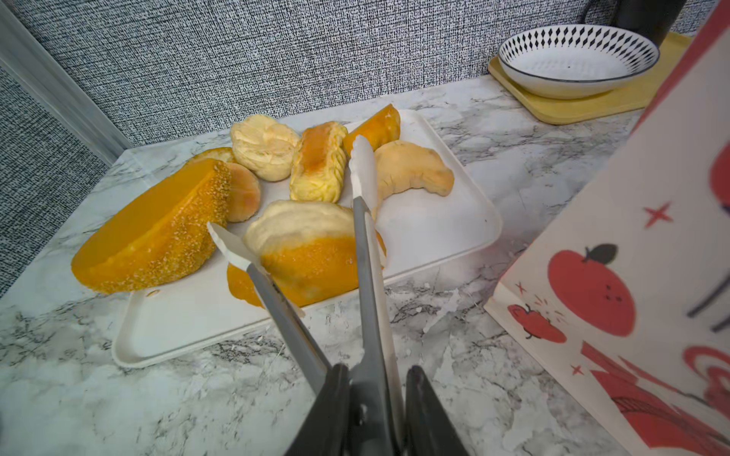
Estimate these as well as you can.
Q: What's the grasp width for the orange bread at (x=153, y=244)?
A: 0.086 m
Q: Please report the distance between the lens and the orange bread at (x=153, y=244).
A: 0.211 m
